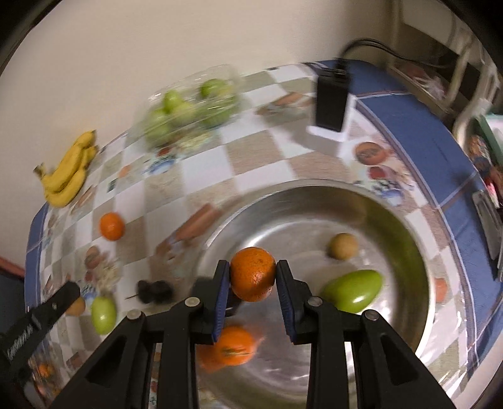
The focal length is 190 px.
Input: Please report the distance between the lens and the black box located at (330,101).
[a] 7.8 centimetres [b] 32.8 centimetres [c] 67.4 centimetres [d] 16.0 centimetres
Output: d
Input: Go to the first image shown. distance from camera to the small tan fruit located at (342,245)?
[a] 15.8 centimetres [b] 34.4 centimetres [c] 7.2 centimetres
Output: a
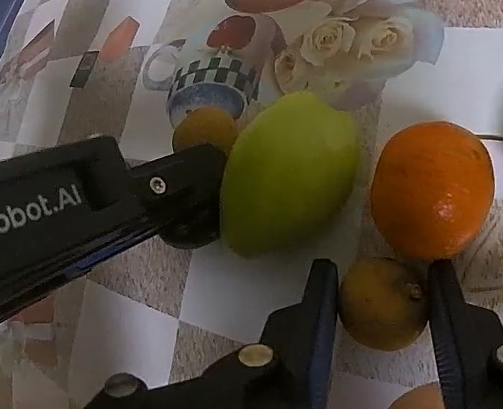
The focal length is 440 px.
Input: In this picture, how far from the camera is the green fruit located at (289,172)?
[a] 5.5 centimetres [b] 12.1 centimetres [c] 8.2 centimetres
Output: b
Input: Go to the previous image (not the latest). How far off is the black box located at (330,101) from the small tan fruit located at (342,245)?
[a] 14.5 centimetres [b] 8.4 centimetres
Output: a
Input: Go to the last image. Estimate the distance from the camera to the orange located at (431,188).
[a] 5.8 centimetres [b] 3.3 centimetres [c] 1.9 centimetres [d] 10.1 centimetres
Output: d
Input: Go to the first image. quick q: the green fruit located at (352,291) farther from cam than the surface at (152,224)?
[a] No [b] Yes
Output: a
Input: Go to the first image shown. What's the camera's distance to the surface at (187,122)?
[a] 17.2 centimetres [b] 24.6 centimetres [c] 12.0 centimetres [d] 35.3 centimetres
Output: b
